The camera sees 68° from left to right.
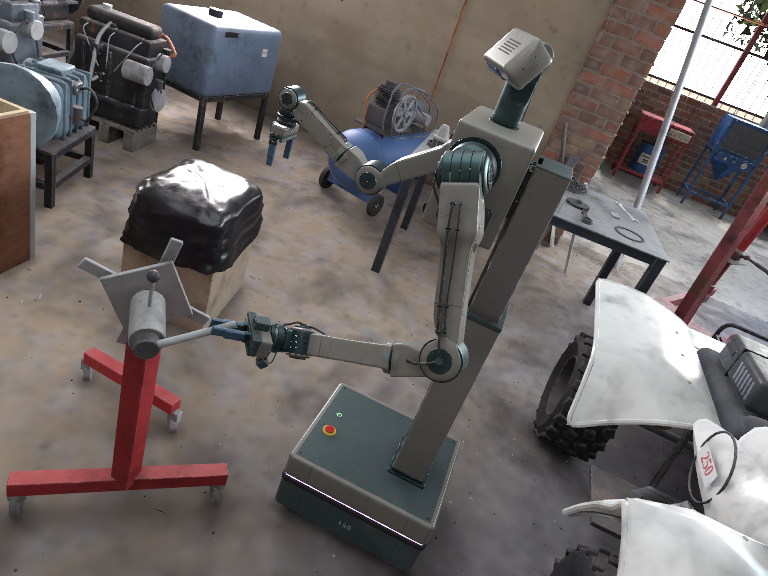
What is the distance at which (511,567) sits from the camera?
2023 millimetres

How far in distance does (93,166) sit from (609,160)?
25.440 feet

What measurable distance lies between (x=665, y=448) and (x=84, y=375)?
276.1 centimetres

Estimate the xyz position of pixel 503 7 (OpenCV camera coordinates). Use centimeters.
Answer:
(96.5, -226.4, 455.7)

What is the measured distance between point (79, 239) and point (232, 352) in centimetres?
107.9

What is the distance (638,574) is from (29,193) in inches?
103.51

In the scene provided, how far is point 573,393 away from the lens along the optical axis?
7.781 feet

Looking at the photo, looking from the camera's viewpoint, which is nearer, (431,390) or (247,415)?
(431,390)

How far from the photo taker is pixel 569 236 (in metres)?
5.37

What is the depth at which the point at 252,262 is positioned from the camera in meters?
3.20

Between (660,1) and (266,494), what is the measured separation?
13.976 feet

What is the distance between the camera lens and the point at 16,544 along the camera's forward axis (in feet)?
5.16

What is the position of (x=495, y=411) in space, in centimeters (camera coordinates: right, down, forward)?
(54.4, 60.2, 275.4)

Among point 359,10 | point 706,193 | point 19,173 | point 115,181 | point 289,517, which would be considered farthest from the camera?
point 706,193

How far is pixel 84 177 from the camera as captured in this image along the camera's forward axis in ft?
11.18

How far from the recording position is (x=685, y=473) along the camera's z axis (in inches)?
110.88

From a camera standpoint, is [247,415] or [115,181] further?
[115,181]

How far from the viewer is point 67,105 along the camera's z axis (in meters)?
2.95

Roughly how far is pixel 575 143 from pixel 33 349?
13.416 ft

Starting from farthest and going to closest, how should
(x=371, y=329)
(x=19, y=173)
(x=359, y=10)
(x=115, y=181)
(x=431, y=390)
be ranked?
(x=359, y=10) > (x=115, y=181) > (x=371, y=329) > (x=19, y=173) > (x=431, y=390)

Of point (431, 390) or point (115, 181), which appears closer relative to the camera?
point (431, 390)

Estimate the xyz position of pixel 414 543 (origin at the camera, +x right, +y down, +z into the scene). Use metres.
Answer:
(0.096, 0.805, 1.779)

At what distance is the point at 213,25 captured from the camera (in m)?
3.85
